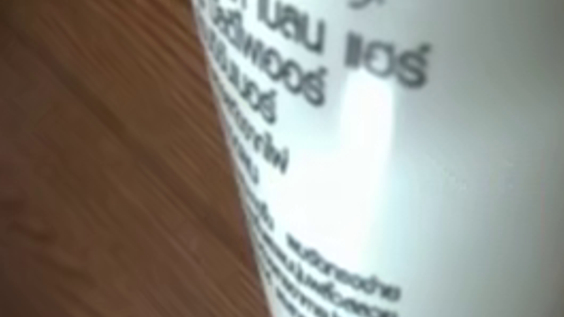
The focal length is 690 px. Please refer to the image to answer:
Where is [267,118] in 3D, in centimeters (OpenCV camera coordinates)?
(-0.1, -0.3, 5.6)

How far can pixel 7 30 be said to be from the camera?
36.4 cm

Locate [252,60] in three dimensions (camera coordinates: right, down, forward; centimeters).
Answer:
(-0.2, -0.8, 5.5)

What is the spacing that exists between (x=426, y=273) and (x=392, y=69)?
0.055 feet

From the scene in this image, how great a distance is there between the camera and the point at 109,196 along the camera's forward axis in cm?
32.3

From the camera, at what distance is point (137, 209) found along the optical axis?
30.9 centimetres

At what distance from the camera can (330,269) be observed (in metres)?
0.058

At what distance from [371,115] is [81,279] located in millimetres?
332

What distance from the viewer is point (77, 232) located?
13.86 inches

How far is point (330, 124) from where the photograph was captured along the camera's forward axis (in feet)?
0.171

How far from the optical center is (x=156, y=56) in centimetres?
27.6

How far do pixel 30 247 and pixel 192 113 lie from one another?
0.576ft

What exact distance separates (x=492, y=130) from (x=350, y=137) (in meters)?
0.011

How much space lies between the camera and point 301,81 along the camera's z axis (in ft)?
0.171

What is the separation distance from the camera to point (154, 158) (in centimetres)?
29.1

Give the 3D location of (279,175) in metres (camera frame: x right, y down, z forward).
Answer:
(0.000, 0.001, 0.058)

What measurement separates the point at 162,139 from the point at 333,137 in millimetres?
237
